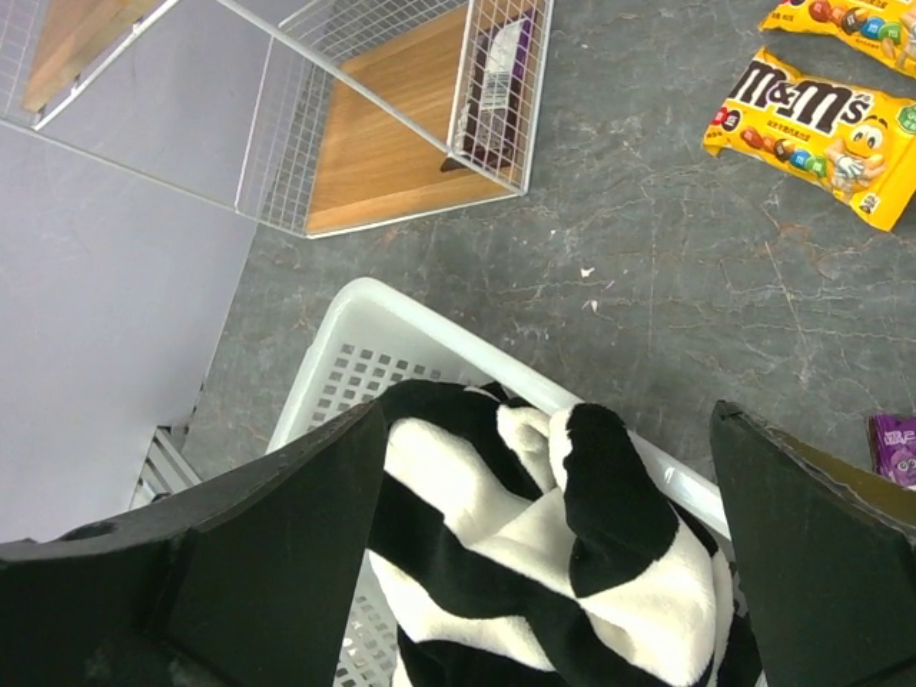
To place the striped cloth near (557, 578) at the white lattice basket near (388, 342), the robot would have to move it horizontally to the left in the image.
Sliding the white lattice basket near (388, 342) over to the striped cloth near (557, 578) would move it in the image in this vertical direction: down.
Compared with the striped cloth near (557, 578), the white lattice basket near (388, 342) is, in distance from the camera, farther.
